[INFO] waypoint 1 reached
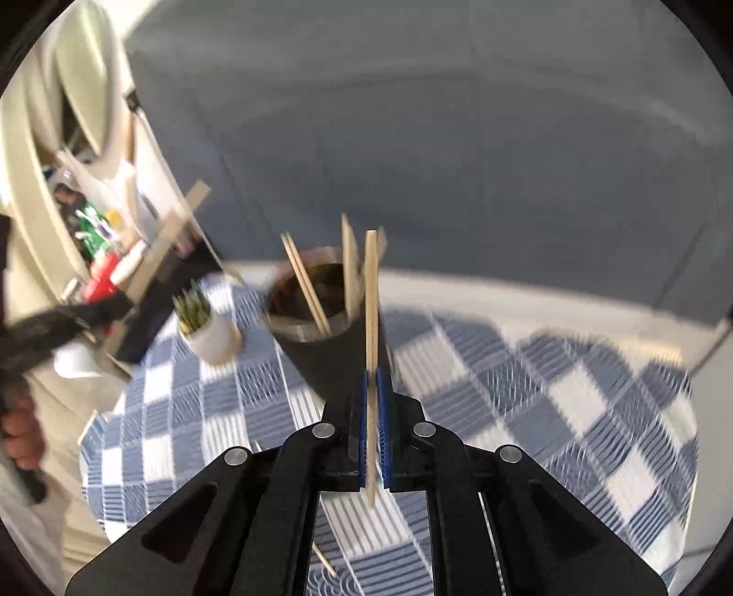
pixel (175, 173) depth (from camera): 17.3 inches.
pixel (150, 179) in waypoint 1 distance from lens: 18.7 inches.
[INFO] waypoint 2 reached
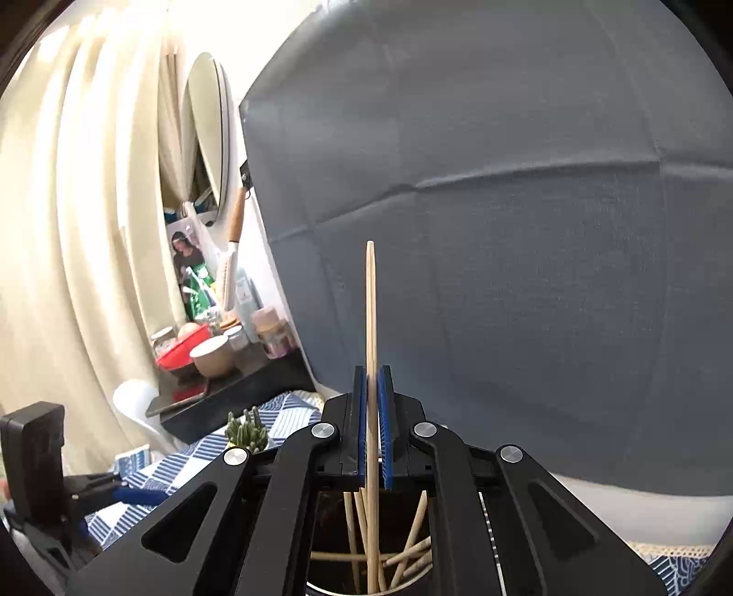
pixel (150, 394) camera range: 28.4 inches.
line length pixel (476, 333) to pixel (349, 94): 11.0 inches.
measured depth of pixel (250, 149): 17.8 inches.
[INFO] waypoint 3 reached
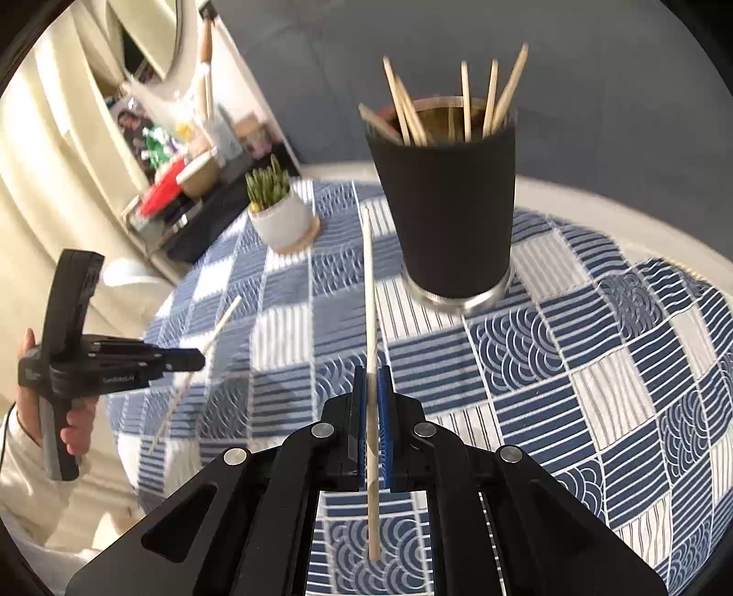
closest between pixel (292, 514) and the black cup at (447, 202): Pixel (292, 514).
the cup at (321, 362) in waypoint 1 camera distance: 9.4 inches.
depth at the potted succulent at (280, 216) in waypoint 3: 13.1 inches.
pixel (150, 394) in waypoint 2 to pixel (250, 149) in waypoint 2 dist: 32.8 inches.
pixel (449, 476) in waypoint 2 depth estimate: 2.4 inches.
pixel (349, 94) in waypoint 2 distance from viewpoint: 9.5 inches.
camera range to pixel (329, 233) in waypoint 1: 17.4 inches.
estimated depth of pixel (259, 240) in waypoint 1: 20.1 inches.
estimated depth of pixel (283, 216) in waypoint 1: 17.4 inches.
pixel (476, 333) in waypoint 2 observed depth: 9.7 inches.
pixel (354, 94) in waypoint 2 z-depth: 9.3 inches.
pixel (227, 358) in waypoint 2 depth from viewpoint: 21.6 inches.
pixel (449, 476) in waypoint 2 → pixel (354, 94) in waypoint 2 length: 12.6 inches.
